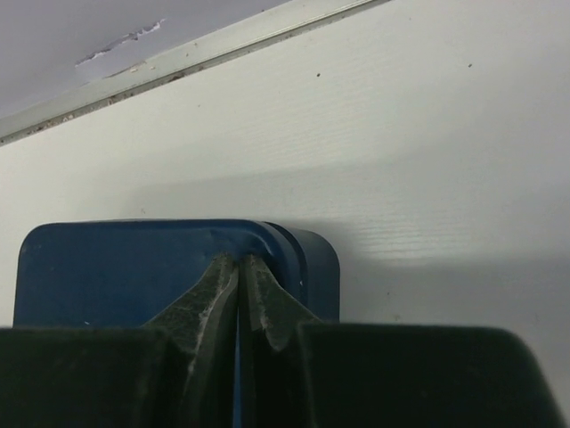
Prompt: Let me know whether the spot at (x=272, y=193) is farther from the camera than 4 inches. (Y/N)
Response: Y

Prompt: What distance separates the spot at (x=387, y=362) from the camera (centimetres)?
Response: About 3.3 centimetres

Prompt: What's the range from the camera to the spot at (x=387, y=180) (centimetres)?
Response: About 20.5 centimetres

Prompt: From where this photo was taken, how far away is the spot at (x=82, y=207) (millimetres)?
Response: About 297 millimetres

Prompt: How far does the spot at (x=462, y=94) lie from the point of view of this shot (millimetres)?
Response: About 195 millimetres

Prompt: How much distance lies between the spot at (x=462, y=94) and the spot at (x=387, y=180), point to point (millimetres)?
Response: About 53 millimetres

